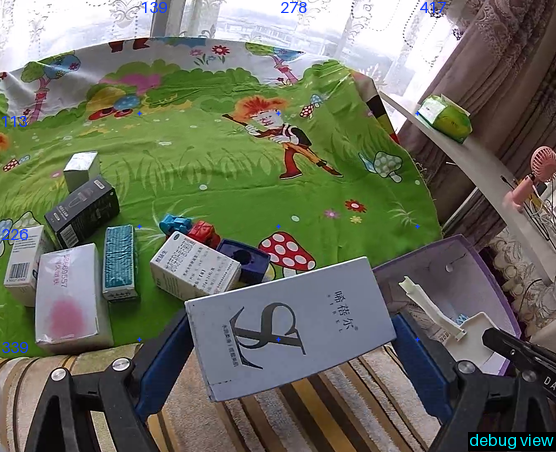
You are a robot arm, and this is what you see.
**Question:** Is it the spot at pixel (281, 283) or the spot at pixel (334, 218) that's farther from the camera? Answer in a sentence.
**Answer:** Of the spot at pixel (281, 283) and the spot at pixel (334, 218), the one sitting further away is the spot at pixel (334, 218).

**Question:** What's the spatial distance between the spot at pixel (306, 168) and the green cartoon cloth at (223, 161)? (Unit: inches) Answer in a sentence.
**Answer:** A string stretched from the spot at pixel (306, 168) to the green cartoon cloth at (223, 161) would measure 5.2 inches.

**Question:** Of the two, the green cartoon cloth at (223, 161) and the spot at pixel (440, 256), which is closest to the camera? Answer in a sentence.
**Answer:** Comparing the green cartoon cloth at (223, 161) with the spot at pixel (440, 256), the nearer to the camera is the green cartoon cloth at (223, 161).

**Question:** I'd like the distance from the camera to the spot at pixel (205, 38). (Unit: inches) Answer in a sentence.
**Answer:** In camera coordinates, the spot at pixel (205, 38) has a depth of 19.8 inches.

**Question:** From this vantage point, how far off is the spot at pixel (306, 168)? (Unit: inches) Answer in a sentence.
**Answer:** The spot at pixel (306, 168) is at a depth of 15.9 inches.

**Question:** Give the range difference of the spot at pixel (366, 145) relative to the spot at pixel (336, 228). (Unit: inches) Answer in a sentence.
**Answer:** Depth-wise, the spot at pixel (366, 145) exceeds the spot at pixel (336, 228) by 5.2 inches.

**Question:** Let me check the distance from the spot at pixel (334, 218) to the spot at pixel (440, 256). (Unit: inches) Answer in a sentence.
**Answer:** Measured point to point, the spot at pixel (334, 218) and the spot at pixel (440, 256) are 11.3 inches apart.

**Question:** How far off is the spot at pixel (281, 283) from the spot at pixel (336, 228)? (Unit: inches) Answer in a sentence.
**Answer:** distance from the spot at pixel (336, 228) to the spot at pixel (281, 283) is roughly 9.2 inches

